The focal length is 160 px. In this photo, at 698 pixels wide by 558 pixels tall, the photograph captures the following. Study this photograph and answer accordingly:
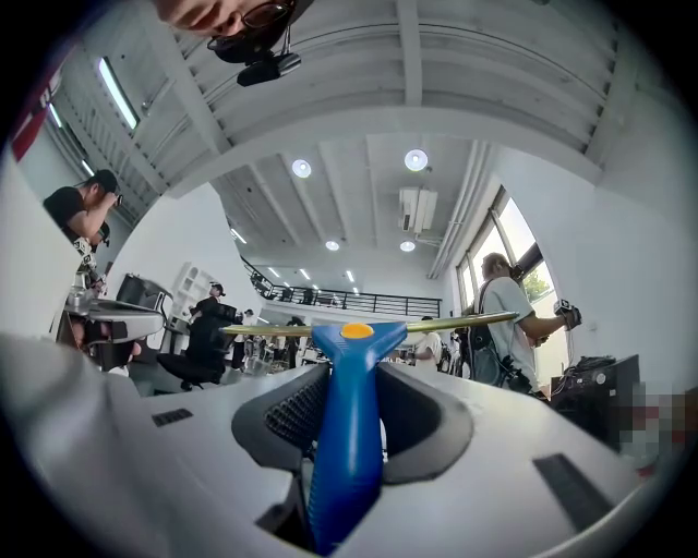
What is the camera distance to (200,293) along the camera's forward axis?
323.9 centimetres

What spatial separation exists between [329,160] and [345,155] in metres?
0.566

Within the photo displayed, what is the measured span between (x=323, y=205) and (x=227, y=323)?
6.296 meters

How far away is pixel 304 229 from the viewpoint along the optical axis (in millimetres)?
8038

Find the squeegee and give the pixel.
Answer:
(346,432)

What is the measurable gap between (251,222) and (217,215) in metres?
4.848

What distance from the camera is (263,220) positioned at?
25.096 feet

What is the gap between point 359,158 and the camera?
184.62 inches

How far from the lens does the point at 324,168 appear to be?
517.3 centimetres

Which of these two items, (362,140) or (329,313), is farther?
(329,313)

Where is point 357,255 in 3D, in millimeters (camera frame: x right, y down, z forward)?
(283, -1284, 8169)

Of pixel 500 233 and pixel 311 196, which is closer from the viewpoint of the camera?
pixel 500 233

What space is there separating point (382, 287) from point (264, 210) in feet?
21.824

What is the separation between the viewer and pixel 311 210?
269.68 inches

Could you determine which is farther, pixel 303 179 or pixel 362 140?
pixel 303 179

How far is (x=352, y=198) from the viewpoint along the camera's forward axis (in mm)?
6121

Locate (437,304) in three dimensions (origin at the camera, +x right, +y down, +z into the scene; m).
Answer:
(3.611, 0.977, 6.433)

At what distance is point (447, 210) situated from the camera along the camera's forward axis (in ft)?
16.738
